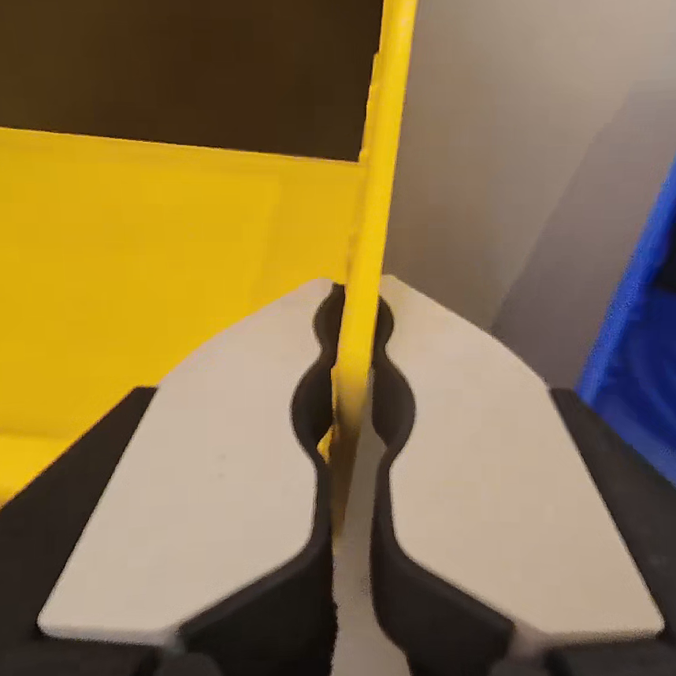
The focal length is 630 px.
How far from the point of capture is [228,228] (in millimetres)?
229

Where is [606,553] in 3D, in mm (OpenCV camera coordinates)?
(30, 24, 70)

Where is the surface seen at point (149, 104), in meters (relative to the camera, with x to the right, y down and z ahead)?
(-0.067, -0.083, 0.227)

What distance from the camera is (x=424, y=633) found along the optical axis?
0.072 m

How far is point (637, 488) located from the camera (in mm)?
78

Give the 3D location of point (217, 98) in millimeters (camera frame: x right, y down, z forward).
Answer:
(-42, -84, 222)

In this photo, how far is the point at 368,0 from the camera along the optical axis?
18.2 cm

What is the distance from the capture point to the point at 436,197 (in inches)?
12.20

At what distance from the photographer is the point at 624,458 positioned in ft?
0.271

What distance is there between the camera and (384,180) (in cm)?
12.4

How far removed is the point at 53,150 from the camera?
0.243m

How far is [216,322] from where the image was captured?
214 mm
